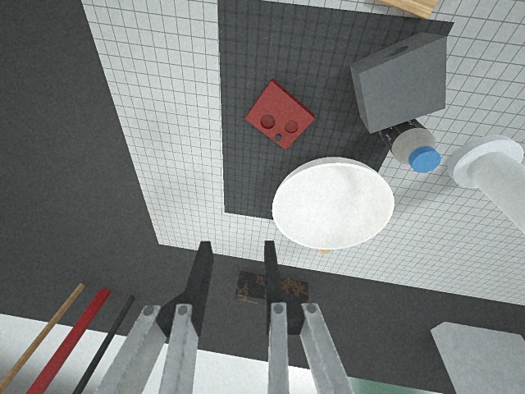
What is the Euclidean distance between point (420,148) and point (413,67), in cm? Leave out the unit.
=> 9
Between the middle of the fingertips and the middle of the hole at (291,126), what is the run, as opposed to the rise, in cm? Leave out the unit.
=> 4
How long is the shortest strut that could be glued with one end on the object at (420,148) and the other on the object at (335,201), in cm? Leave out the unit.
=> 3
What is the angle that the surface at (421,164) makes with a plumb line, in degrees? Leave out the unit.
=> 90
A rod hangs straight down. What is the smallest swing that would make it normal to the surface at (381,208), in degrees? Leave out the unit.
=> 72
